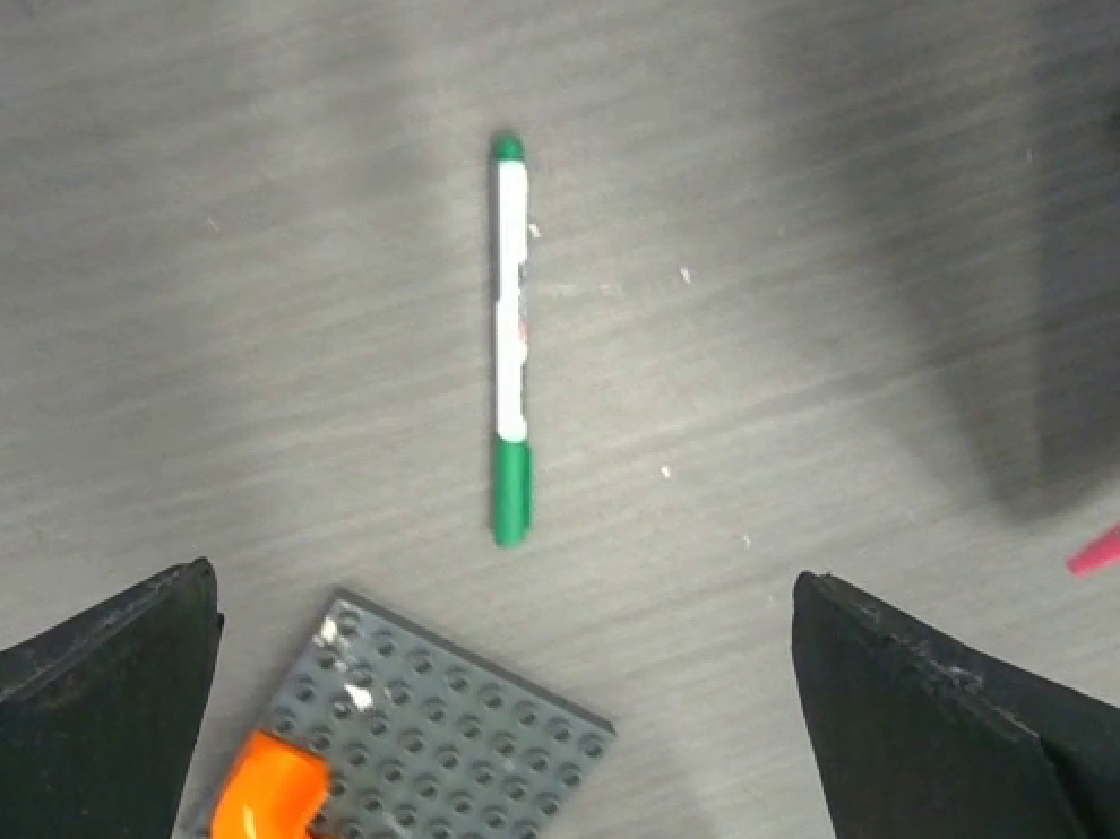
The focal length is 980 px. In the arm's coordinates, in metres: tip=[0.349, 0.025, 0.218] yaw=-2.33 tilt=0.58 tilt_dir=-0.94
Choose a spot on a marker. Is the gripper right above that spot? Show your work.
Marker: at (507, 152)
Where the gripper would land: (442, 345)
Error right in the picture ≈ 0.023 m
Error up in the picture ≈ 0.064 m
Picture right, in the arm's axes = (cos(yaw), sin(yaw)) = (cos(-2.33), sin(-2.33)) = (-0.688, -0.725)
Picture up, in the arm's axes = (-sin(yaw), cos(yaw)) = (0.725, -0.688)
Move = error right × picture right + error up × picture up = 0.023 × (-0.688, -0.725) + 0.064 × (0.725, -0.688) = (0.031, -0.061) m
Target = tip + move = (0.349, 0.025) + (0.031, -0.061) = (0.380, -0.036) m
Distance to move = √(0.031² + (-0.061)²) = 0.068 m
Lined up (within 0.02 m)? 0.068 ≥ 0.02, so no
